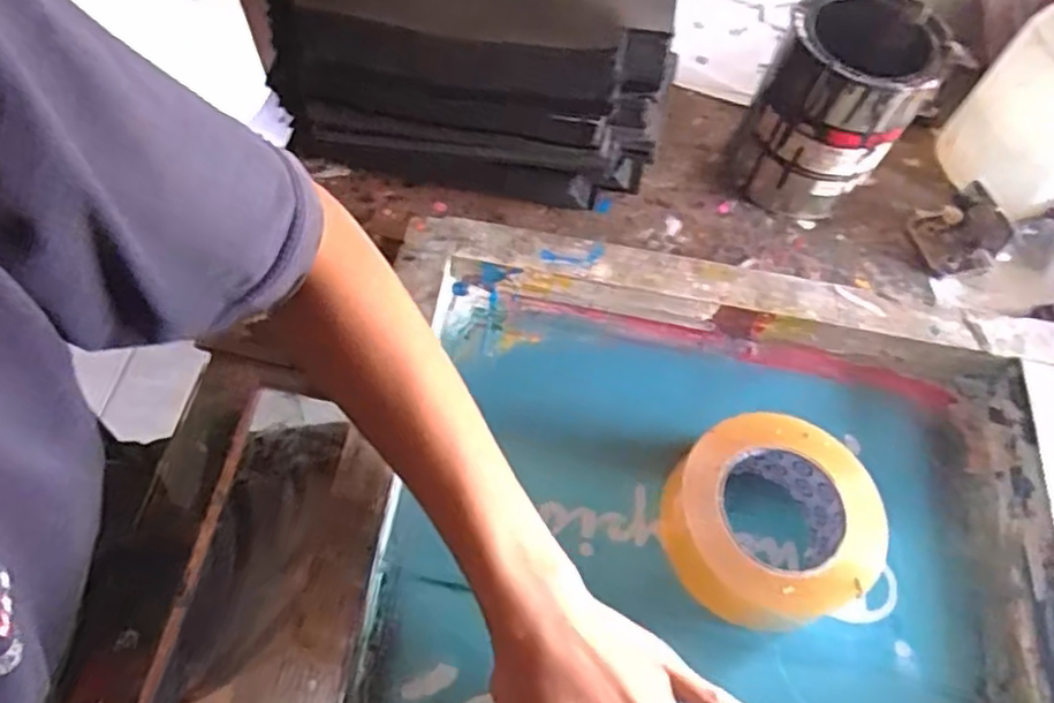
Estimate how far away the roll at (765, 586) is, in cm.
47.6
